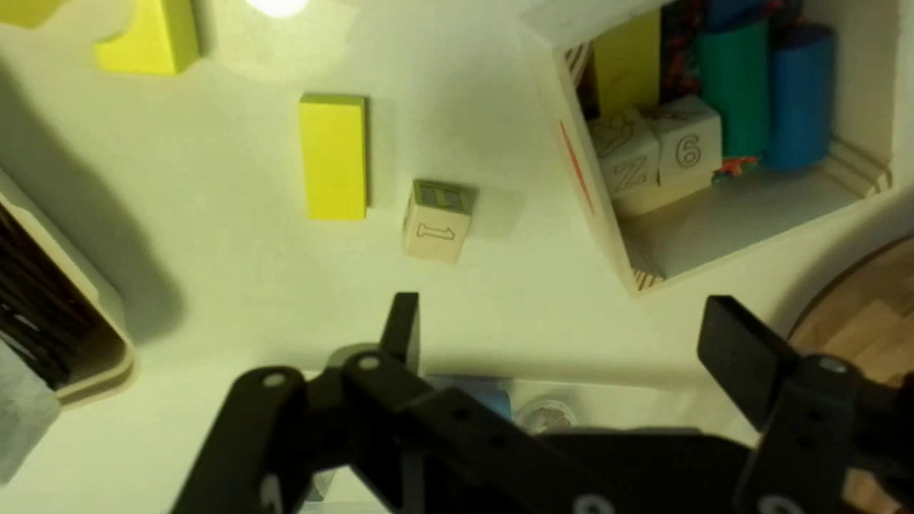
Pick the item nearer the photo's left edge: the yellow block at pixel (331, 115) or the white block at pixel (626, 145)? Answer: The yellow block
If the white block at pixel (626, 145) gets towed away from the middle of the image, which side goes first, right or left? Answer: Right
